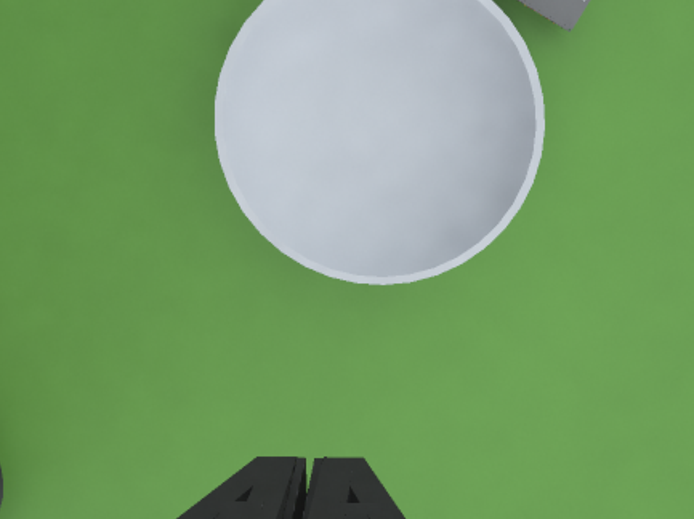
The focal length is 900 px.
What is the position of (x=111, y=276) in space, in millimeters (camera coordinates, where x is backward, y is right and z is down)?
(-367, -94, 7)

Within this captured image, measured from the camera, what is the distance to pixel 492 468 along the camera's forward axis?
15.10 inches

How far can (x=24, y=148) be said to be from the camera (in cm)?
35.2

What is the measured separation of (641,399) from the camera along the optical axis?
368mm

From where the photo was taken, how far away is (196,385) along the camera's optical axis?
0.380 meters

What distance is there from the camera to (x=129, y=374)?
38.0cm

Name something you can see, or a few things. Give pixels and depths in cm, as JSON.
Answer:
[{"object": "bowl", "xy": [379, 119], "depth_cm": 33.5}]

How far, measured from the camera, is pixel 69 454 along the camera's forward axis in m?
0.395

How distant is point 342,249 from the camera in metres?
0.337

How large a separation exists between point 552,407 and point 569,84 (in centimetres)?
13.5

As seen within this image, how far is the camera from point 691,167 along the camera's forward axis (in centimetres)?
33.6

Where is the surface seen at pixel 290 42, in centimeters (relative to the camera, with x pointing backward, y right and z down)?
(-32.2, -2.0, -7.7)

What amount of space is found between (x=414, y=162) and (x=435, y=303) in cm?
6.0
